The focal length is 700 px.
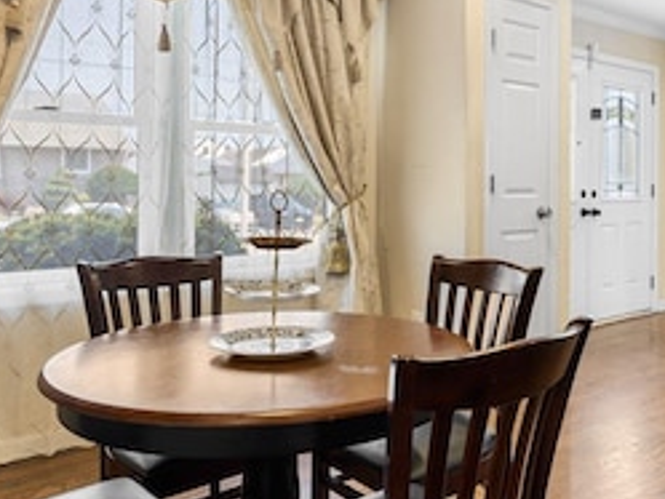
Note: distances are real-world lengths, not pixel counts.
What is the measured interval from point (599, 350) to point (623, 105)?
226 centimetres

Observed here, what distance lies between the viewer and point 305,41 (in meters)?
3.52

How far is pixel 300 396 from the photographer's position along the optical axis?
4.61 ft

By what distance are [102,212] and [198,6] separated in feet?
3.53

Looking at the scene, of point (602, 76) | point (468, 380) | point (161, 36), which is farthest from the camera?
point (602, 76)

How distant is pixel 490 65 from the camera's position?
11.6ft

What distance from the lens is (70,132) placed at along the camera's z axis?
3183 mm

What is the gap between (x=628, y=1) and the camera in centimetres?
494

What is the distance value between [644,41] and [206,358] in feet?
17.8

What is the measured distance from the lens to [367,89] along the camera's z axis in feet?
12.5

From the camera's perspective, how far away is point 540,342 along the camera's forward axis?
3.61ft

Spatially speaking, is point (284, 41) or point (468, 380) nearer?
point (468, 380)

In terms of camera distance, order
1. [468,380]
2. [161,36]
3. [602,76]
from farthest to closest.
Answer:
[602,76] → [161,36] → [468,380]

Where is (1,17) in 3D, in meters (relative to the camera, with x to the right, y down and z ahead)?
(-1.25, -0.92, 2.84)

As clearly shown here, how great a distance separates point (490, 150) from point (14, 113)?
85.9 inches

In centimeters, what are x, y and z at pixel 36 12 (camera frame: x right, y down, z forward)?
(-115, -97, 292)

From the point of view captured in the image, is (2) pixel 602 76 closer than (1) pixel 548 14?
No

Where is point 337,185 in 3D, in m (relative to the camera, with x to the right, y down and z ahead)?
(0.06, -0.35, 3.71)

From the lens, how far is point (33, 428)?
320 centimetres

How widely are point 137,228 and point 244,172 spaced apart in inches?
22.4

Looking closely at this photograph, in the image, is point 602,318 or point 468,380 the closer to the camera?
point 468,380

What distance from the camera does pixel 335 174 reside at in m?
3.69

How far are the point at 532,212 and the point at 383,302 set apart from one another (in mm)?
982
